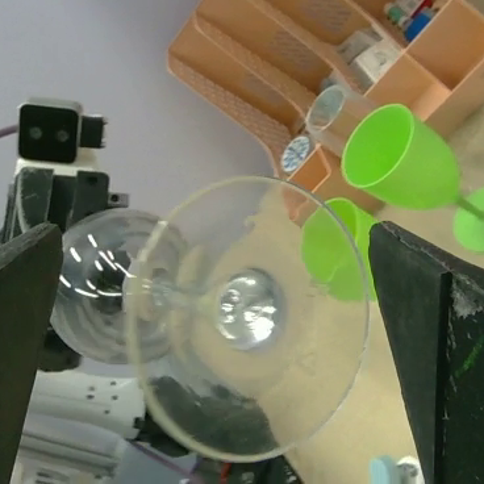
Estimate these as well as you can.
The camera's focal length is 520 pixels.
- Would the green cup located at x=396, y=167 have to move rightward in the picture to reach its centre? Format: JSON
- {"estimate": "no"}
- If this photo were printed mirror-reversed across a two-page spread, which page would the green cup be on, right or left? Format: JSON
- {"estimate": "left"}
